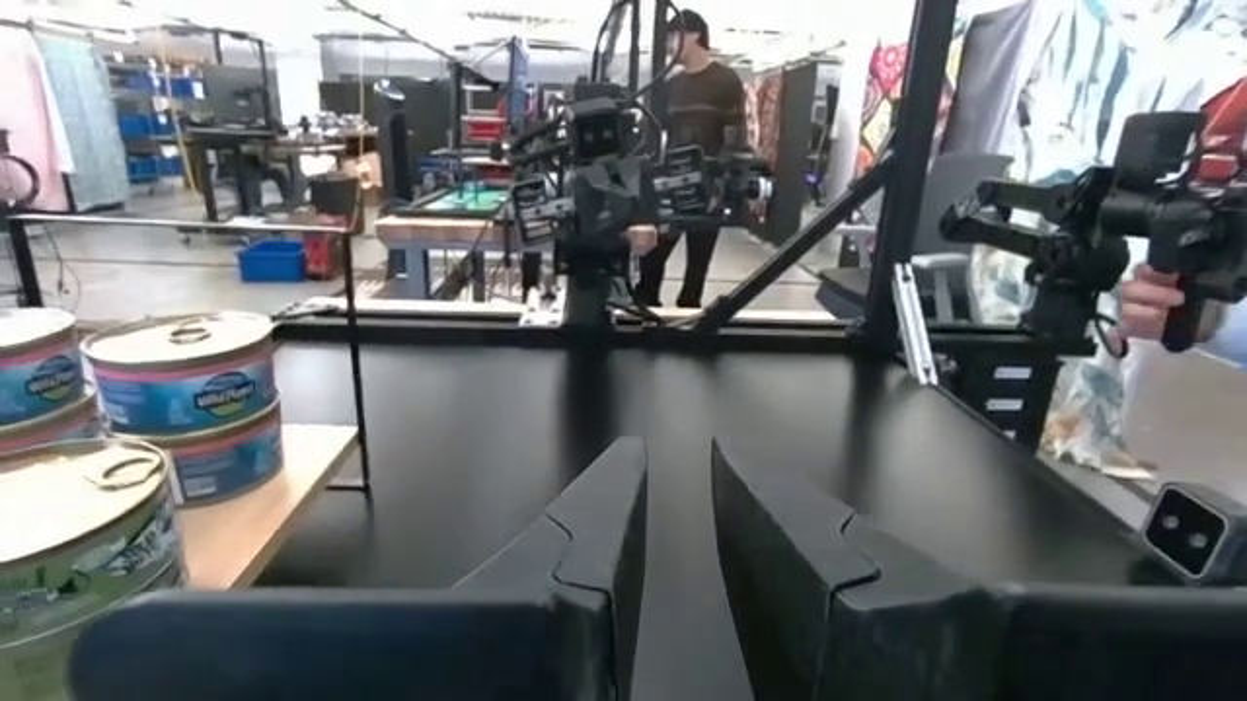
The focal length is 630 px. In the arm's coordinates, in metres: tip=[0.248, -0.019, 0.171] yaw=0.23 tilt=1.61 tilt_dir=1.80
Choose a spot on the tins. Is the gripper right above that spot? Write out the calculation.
Tins: pixel (186, 370)
Spot straight below the gripper: below the image
Offset right in the image ≈ -0.234 m
Offset up in the image ≈ 0.203 m
Image right, in the arm's axes = (cos(yaw), sin(yaw)) = (cos(0.23), sin(0.23)) = (0.974, 0.228)
Image up, in the arm's axes = (-sin(yaw), cos(yaw)) = (-0.228, 0.974)
Move = offset right × image right + offset up × image up = -0.234 × (0.974, 0.228) + 0.203 × (-0.228, 0.974) = (-0.274, 0.144) m
New position = tip + move = (0.248, -0.019) + (-0.274, 0.144) = (-0.026, 0.125) m
Length of the move = √((-0.274)² + 0.144²) = 0.310 m
Lined up (within 0.02 m)? 0.310 ≥ 0.02, so no
